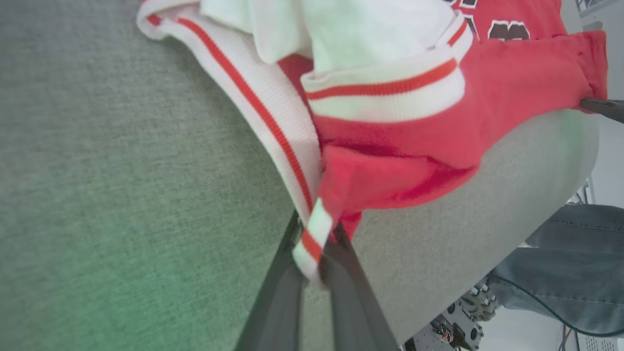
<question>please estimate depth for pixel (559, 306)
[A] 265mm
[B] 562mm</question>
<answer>B</answer>
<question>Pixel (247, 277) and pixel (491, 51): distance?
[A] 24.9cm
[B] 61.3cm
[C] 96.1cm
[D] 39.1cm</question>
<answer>A</answer>
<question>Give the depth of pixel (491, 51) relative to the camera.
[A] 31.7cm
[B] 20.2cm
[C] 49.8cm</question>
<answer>B</answer>
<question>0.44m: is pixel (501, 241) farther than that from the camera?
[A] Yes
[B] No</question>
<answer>B</answer>
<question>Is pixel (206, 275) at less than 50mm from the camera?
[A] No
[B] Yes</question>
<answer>A</answer>
